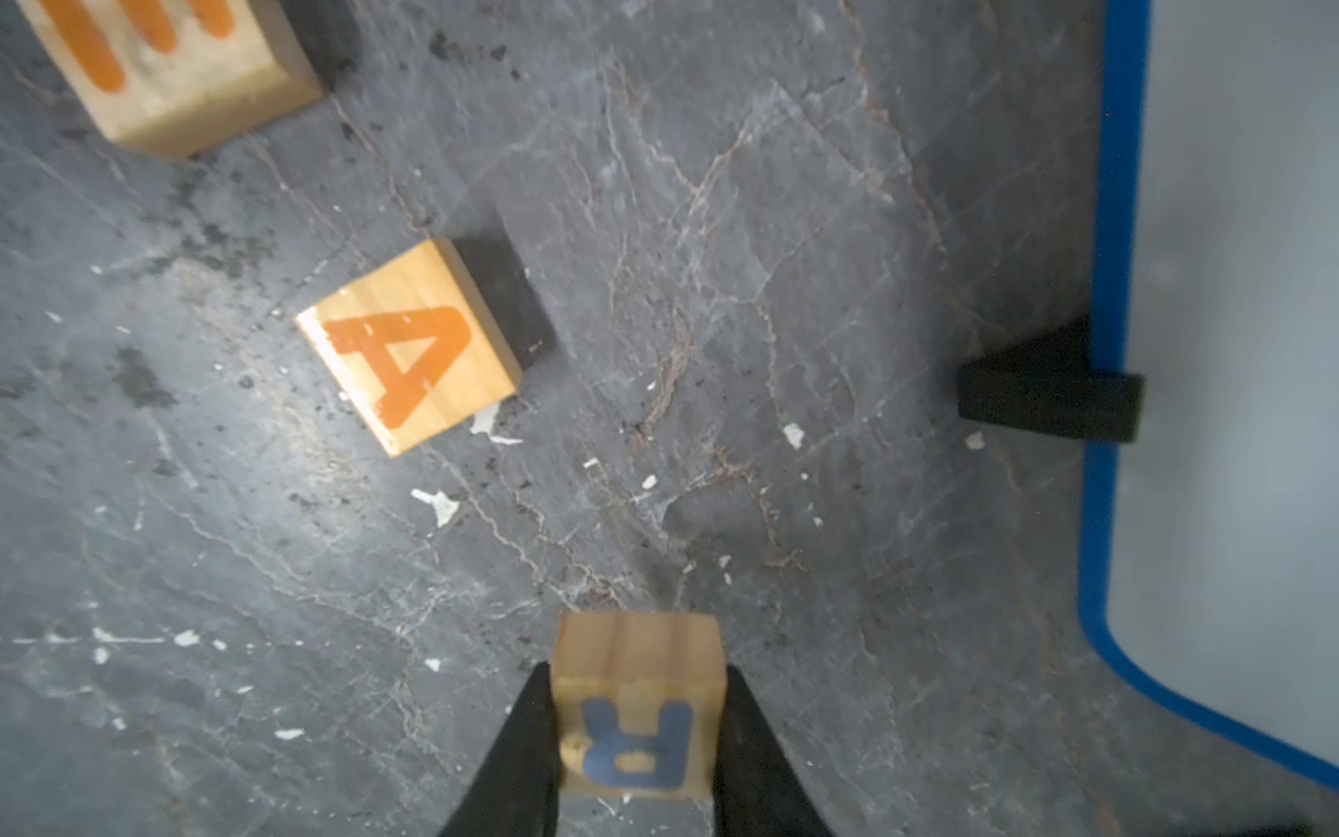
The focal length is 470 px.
how wide would u say the wooden block at pixel 639,667 is
Roughly is fine.
3 cm.
the depth at the wooden block at pixel 639,667? Roughly is fine.
8 cm.
